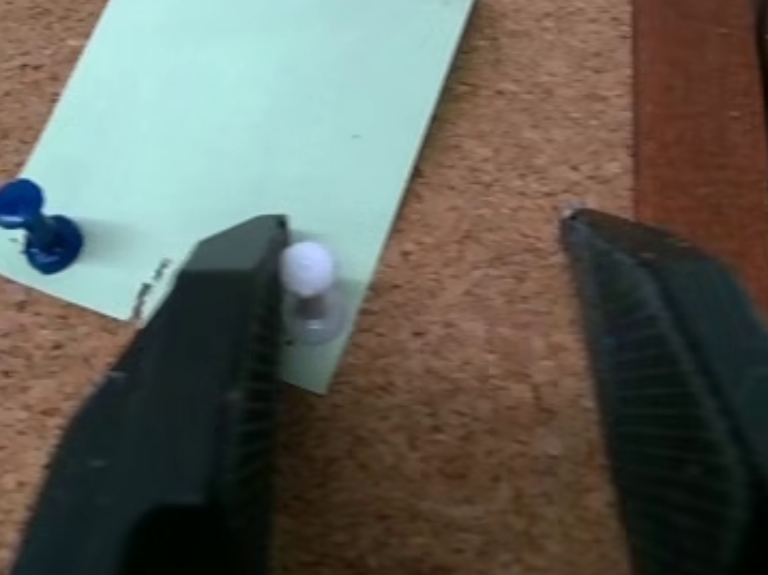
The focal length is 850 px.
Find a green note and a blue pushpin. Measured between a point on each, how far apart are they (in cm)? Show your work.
Green note: pixel (262, 67), depth ≈ 11.9 cm
Blue pushpin: pixel (54, 241), depth ≈ 10.5 cm
Difference in the image plane ≈ 3.4 cm
Depth difference = 11.9 − 10.5 = 1.4 cm
Straight-line distance = √(difference in the image plane² + depth difference²) = √(3.4² + 1.4²) = 3.7 cm
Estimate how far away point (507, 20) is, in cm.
13.1
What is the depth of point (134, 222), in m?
0.110
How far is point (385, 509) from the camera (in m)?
0.090
